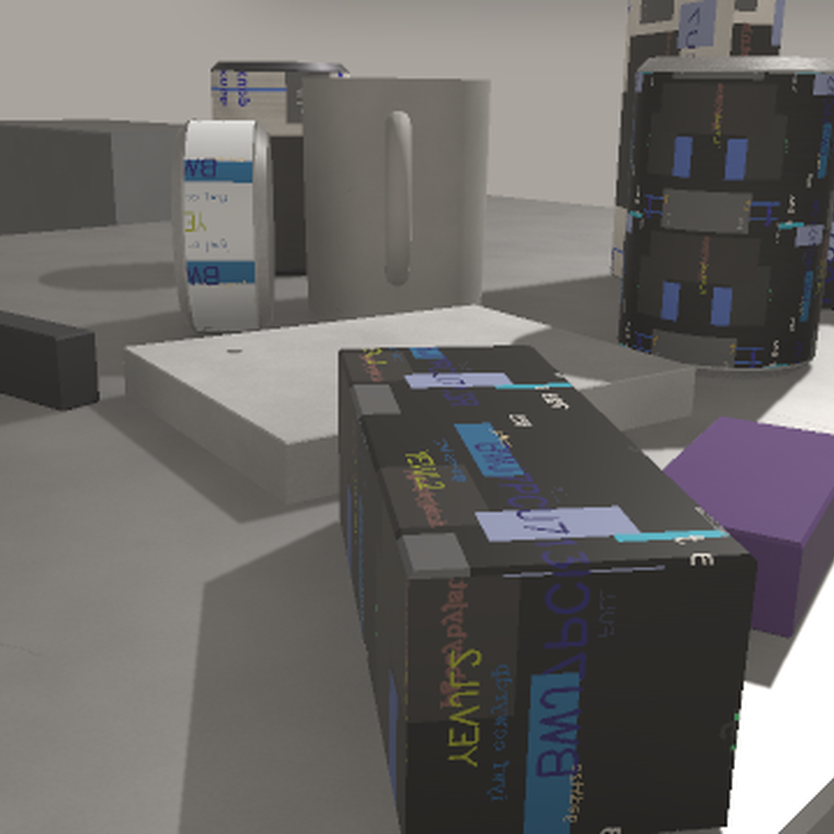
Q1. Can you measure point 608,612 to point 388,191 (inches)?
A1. 11.9 inches

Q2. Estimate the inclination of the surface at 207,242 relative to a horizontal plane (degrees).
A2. 90 degrees

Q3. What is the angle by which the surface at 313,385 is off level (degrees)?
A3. 0 degrees

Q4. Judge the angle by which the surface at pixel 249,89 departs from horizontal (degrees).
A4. 90 degrees

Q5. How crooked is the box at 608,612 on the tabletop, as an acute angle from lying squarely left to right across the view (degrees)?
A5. 82 degrees

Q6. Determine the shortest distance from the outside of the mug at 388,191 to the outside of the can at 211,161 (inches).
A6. 0.6 inches

